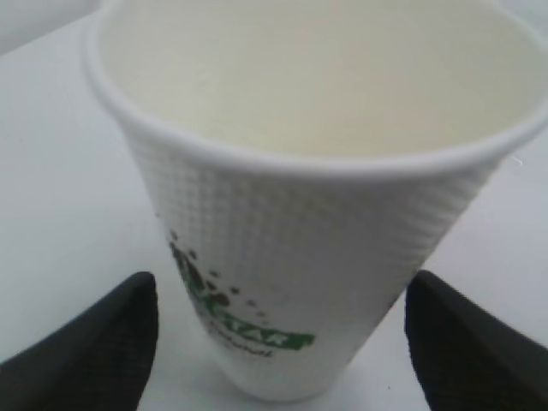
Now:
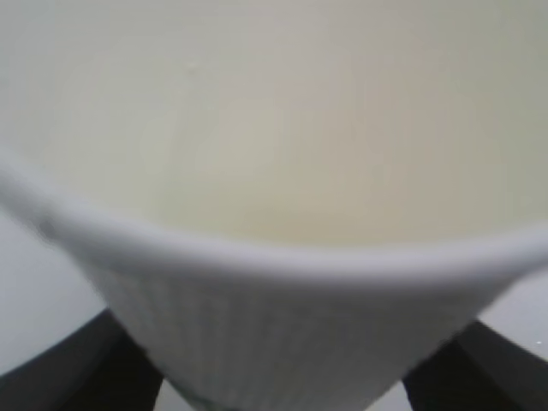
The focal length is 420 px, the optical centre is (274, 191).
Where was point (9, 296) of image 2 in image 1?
[109, 180]
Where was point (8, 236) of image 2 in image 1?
[106, 139]
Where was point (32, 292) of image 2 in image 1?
[127, 179]
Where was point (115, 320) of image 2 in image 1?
on the gripper
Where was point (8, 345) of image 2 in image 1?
[108, 212]
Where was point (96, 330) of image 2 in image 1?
on the gripper
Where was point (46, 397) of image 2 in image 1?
on the gripper
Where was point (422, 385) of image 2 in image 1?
on the gripper
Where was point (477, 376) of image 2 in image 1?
on the gripper
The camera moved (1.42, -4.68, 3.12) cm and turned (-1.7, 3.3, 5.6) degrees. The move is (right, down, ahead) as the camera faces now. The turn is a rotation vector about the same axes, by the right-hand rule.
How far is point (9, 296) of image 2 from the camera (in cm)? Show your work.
Same point in image 1: (109, 180)
Lens distortion: small
Corrected for the turn = (109, 180) rotated by (1.7, -3.3, -5.6) degrees = (79, 185)
Shift in y = 185 - 296 = -111 px
Pixels from centre = 185 - 191 = -6 px
Depth = (focal length × move down - pixels from centre × move ahead) / shift = (420 × (-4.68) - (-6) × 3.12) / (-111) = (-1965.6 - (-18.72)) / (-111) = -1946.88 / (-111) = 17.5 cm
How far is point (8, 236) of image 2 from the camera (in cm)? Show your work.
Same point in image 1: (106, 139)
Lens distortion: small
Corrected for the turn = (106, 139) rotated by (1.7, -3.3, -5.6) degrees = (72, 143)
Shift in y = 143 - 236 = -93 px
Pixels from centre = 143 - 191 = -48 px
Depth = (focal length × move down - pixels from centre × move ahead) / shift = (420 × (-4.68) - (-48) × 3.12) / (-93) = (-1965.6 - (-149.76)) / (-93) = -1815.84 / (-93) = 19.5 cm
